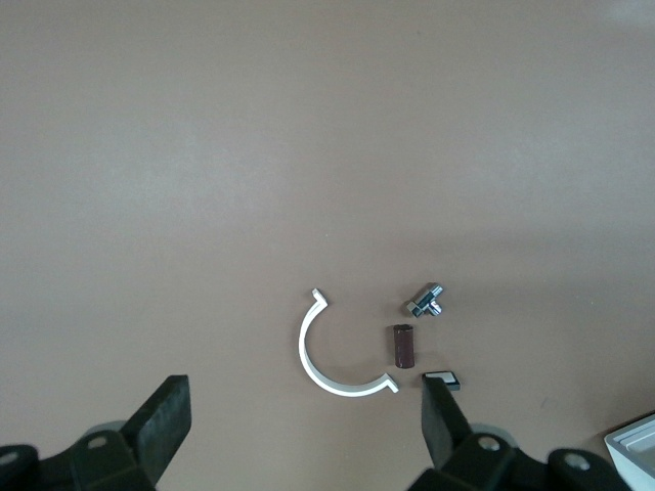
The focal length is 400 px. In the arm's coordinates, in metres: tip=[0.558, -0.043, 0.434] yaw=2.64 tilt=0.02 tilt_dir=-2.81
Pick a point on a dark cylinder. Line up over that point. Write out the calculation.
Dark cylinder: at (403, 332)
Where the gripper would land: (320, 269)
Gap right in the image ≈ 0.123 m
Gap up in the image ≈ -0.095 m
Image right, in the arm's axes = (cos(yaw), sin(yaw)) = (cos(2.64), sin(2.64)) = (-0.877, 0.481)
Image up, in the arm's axes = (-sin(yaw), cos(yaw)) = (-0.481, -0.877)
Move = gap right × image right + gap up × image up = 0.123 × (-0.877, 0.481) + (-0.095) × (-0.481, -0.877) = (-0.062, 0.142) m
Goal = tip + move = (0.558, -0.043) + (-0.062, 0.142) = (0.496, 0.099) m
Distance to move = √((-0.062)² + 0.142²) = 0.155 m
Lined up already (within 0.02 m)? 0.155 ≥ 0.02, so no
